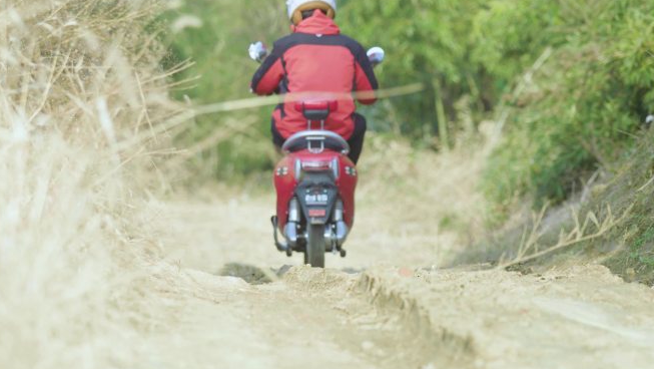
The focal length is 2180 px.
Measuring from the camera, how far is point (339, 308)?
31.9 ft

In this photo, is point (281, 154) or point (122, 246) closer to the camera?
point (122, 246)

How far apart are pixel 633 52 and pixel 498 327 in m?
8.58

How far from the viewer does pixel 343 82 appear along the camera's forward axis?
1345cm

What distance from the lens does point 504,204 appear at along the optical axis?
71.2ft

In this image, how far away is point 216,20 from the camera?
135 feet

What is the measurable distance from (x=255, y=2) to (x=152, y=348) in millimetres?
31974

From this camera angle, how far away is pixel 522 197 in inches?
850

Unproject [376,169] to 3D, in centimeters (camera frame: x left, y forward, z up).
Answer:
(-73, 3247, 22)

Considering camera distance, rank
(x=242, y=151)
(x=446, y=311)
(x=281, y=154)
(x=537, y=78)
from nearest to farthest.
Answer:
(x=446, y=311) < (x=281, y=154) < (x=537, y=78) < (x=242, y=151)

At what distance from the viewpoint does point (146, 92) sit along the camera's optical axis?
1104 cm

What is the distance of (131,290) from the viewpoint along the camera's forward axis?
8.76 m

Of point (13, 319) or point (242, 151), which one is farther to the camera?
point (242, 151)

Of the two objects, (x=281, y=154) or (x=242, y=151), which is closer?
(x=281, y=154)

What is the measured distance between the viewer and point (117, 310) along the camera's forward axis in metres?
8.14

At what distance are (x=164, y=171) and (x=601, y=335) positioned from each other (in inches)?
190

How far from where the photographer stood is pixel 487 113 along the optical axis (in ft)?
109

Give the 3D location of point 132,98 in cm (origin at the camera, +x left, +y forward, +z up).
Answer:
(82, 917, 36)

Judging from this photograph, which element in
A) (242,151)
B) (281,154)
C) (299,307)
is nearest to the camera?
(299,307)

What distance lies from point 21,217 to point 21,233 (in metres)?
0.45

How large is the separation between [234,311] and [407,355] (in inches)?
51.4

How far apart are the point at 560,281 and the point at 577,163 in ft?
29.4

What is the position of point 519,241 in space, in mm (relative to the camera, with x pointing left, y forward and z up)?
(-1566, 17778, -461)
